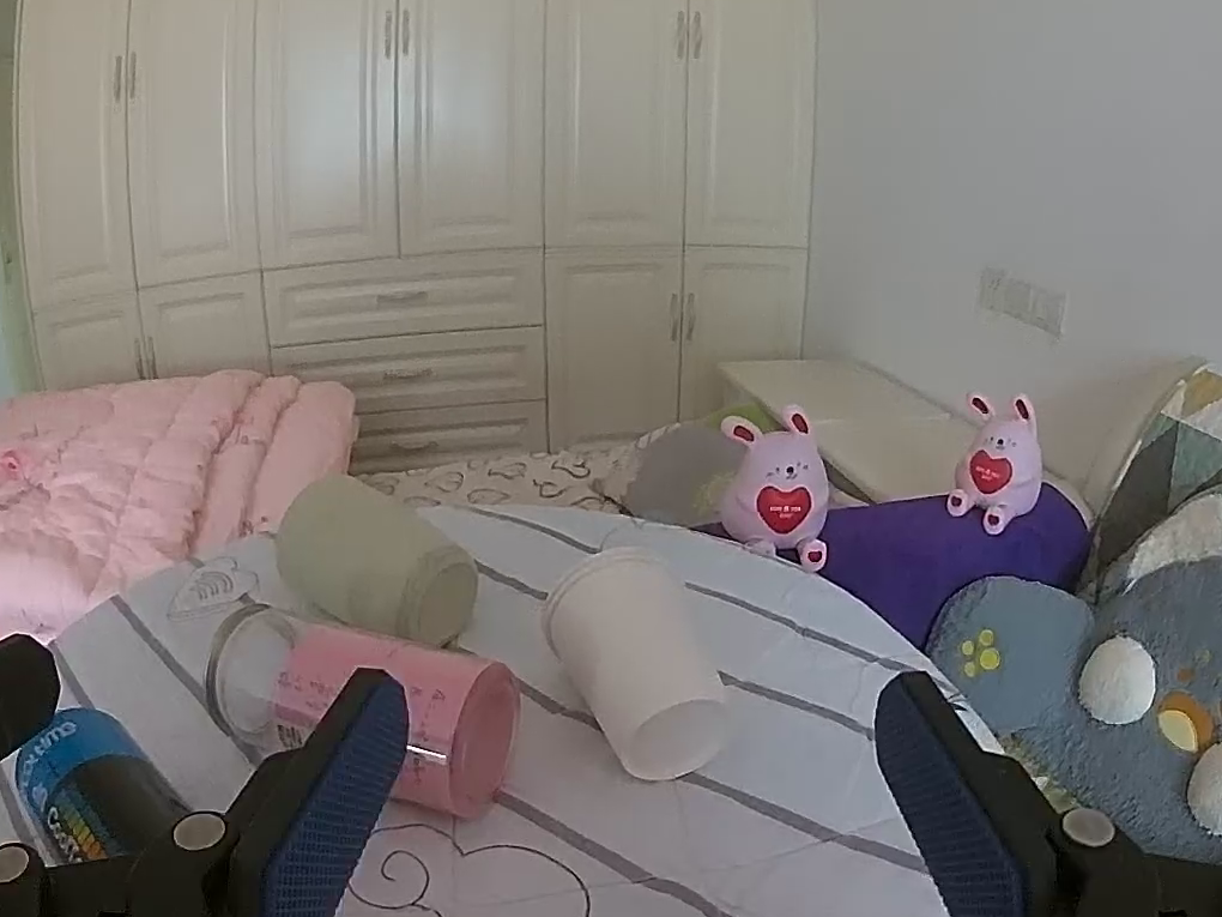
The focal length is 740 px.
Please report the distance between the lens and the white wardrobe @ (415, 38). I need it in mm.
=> ~1639 millimeters.
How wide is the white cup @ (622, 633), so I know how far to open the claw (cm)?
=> ~5.7 centimeters.
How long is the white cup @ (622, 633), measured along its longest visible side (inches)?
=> ~4.3 inches.
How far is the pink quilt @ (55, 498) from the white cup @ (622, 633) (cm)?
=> ~107.0 centimeters.
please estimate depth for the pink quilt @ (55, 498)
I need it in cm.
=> ~89.6 centimeters.
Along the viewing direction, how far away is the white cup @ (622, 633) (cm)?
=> ~32.1 centimeters.
